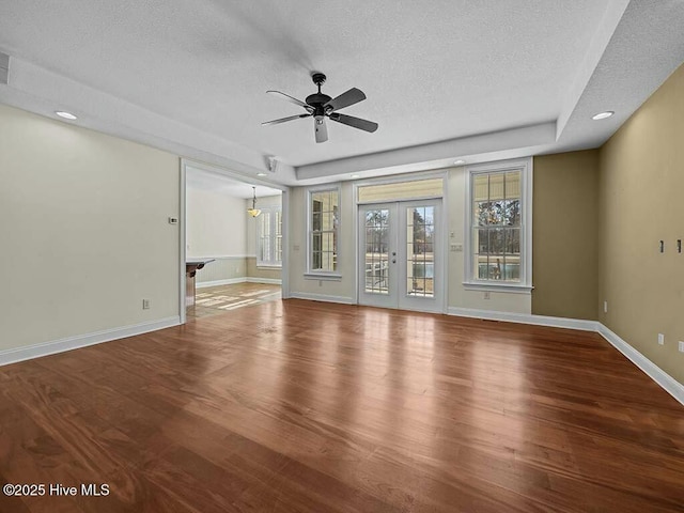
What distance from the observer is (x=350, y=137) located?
15.6 feet

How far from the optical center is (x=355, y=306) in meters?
6.38

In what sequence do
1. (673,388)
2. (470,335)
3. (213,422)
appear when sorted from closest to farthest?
(213,422) → (673,388) → (470,335)

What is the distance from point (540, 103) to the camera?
359cm

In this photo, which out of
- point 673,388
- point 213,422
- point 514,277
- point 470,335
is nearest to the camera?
point 213,422

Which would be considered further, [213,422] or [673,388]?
[673,388]

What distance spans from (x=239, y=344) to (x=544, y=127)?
4888 millimetres

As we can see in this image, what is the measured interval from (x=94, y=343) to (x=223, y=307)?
95.3 inches

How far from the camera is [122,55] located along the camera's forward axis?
2.71 metres

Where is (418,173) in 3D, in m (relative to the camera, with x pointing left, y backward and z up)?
(-1.41, -5.75, 1.53)

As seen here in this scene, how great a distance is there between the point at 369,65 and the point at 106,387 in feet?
12.0

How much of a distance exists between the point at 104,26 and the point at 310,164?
164 inches

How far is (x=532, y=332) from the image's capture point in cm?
435

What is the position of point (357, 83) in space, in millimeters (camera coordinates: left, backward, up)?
(-159, -3186, 1769)

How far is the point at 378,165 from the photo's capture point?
5.57 metres

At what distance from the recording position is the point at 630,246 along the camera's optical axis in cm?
343

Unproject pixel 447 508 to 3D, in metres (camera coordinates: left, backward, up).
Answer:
(-0.48, -1.41, -1.14)

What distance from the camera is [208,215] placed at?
30.1ft

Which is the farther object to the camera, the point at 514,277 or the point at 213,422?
the point at 514,277

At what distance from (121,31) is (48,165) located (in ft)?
6.52

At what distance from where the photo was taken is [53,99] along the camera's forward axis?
305cm

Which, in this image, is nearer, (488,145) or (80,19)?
(80,19)

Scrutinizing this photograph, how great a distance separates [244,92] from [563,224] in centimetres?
472
